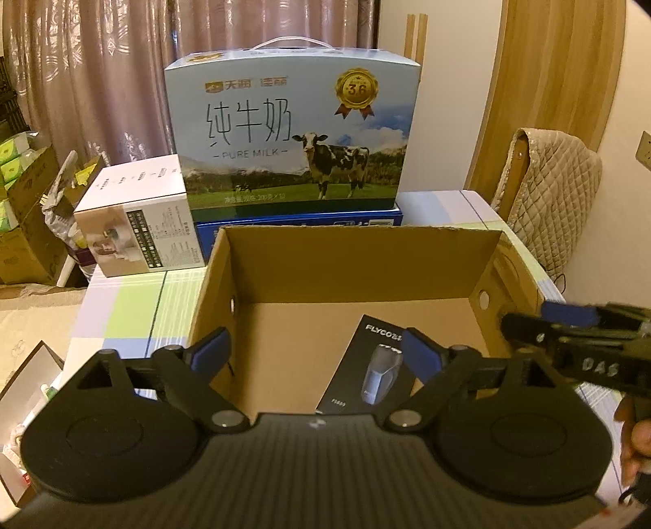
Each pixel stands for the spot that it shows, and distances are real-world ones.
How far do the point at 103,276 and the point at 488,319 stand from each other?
0.584 meters

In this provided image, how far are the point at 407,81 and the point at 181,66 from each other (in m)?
0.238

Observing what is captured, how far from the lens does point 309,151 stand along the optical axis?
33.0 cm

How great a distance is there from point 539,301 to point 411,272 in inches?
6.38

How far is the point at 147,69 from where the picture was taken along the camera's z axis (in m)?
0.992

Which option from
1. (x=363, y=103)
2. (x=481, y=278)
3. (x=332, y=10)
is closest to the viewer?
(x=363, y=103)

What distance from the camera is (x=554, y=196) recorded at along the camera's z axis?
1.941 feet

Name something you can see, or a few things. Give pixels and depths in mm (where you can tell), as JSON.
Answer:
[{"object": "white carton", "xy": [138, 228], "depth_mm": 364}, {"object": "open cardboard box", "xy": [346, 261], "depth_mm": 344}, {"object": "tabletop", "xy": [122, 309], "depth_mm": 371}, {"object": "flat blue box", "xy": [303, 218]}]

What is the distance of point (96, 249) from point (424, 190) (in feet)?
2.771

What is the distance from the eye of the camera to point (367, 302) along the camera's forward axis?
402 mm

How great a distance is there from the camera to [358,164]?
13.79 inches

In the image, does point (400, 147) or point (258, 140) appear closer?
point (258, 140)

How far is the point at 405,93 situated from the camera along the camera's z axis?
292mm

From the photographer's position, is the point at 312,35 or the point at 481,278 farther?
the point at 312,35

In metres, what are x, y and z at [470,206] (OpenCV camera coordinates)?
(0.330, -0.113, 0.593)

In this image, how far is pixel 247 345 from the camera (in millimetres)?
351

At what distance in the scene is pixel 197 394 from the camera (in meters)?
0.069

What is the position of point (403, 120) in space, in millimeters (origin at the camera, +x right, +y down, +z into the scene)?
(98, -159, 316)
